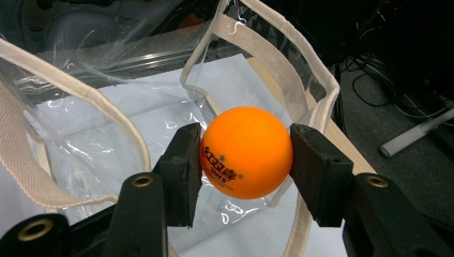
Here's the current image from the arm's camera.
Please estimate how far the orange ball at (246,149) lies from the bag at (254,66). Give it in centimeters. Round it. Tell me briefly.
About 41 centimetres.
need width of the orange ball
Give it in centimeters. Round it. Answer in a sentence.
I'd estimate 3 centimetres.
Estimate the distance between the camera and the orange ball. Give it in centimeters. Round it. Answer in a sentence.
It's roughly 7 centimetres from the lens.
Guess how far the bag is from the lens. Give it in centimeters. Round it. Tell me briefly.
Estimated at 46 centimetres.
